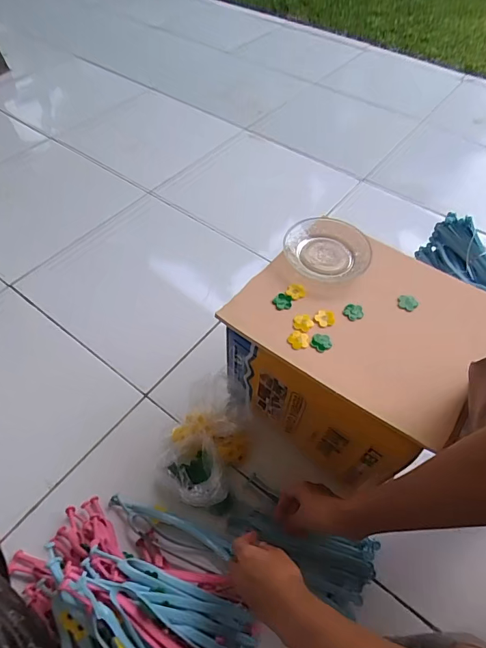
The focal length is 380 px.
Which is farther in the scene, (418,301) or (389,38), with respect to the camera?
(389,38)

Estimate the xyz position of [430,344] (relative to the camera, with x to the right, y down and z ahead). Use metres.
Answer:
(0.215, 0.023, 0.441)

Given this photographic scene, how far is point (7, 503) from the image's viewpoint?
0.668 meters

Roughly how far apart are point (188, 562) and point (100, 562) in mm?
119

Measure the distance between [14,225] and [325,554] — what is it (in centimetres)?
105.2

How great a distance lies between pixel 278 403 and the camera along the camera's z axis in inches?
20.86

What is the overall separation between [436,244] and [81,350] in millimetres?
737

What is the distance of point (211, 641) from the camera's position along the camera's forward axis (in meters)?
0.443

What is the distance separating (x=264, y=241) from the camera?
1851mm

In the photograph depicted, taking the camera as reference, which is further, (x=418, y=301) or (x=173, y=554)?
(x=173, y=554)

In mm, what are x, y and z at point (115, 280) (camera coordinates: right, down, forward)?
(-303, -103, 910)

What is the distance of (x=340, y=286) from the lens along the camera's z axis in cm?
47.3

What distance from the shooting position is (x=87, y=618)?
1.341 feet

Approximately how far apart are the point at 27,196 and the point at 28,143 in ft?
1.392

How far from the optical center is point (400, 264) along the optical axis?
0.486m

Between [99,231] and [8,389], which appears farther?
[99,231]

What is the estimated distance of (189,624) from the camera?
1.454 ft

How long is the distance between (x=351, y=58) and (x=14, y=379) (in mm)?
1488

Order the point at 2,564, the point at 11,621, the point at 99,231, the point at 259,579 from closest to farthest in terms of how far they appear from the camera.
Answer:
the point at 259,579
the point at 11,621
the point at 2,564
the point at 99,231

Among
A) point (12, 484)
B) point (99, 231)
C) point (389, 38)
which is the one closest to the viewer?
point (12, 484)

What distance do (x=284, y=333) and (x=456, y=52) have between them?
6.610ft

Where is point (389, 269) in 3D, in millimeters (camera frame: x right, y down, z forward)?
(182, -68, 479)

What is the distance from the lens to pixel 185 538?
533 millimetres
